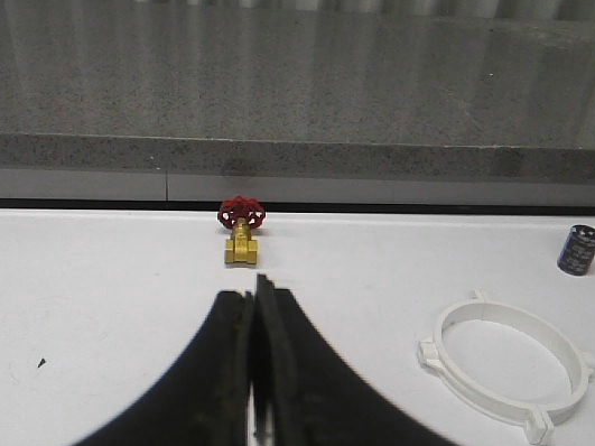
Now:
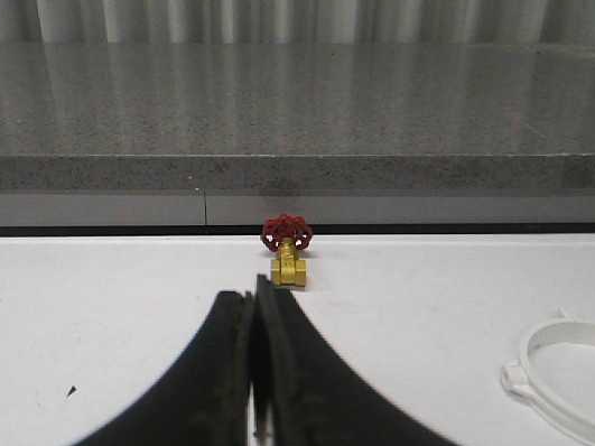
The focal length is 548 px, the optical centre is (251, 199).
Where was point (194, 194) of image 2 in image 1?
[156, 172]
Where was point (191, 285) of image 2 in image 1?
[151, 261]
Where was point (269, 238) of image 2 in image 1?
[225, 216]
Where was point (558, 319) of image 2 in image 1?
[472, 300]
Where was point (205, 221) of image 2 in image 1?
[166, 197]
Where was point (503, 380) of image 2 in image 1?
[419, 354]
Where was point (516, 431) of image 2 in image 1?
[425, 398]
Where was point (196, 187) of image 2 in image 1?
[158, 167]
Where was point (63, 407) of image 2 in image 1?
[34, 378]
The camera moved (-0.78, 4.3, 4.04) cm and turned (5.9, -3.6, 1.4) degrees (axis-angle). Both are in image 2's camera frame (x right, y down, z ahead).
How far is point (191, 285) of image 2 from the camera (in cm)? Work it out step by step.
In image 1: (151, 261)
Lens distortion: small
Corrected for the turn = (151, 261) rotated by (-5.9, 3.6, -1.4) degrees = (187, 320)
Disparity in y = 320 - 285 = 35 px
Pixels from centre = 320 - 199 = 121 px
Depth = (focal length * move down - pixels from centre * move ahead) / disparity = (548 * 4.3 - 121 * 4.04) / 35 = (2356.4 - 488.84) / 35 = 1867.56 / 35 = 53.4 cm
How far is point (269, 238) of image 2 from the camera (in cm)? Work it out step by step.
In image 1: (225, 216)
Lens distortion: small
Corrected for the turn = (225, 216) rotated by (-5.9, 3.6, -1.4) degrees = (261, 273)
Disparity in y = 273 - 238 = 35 px
Pixels from centre = 273 - 199 = 74 px
Depth = (focal length * move down - pixels from centre * move ahead) / disparity = (548 * 4.3 - 74 * 4.04) / 35 = (2356.4 - 298.96) / 35 = 2057.44 / 35 = 58.8 cm
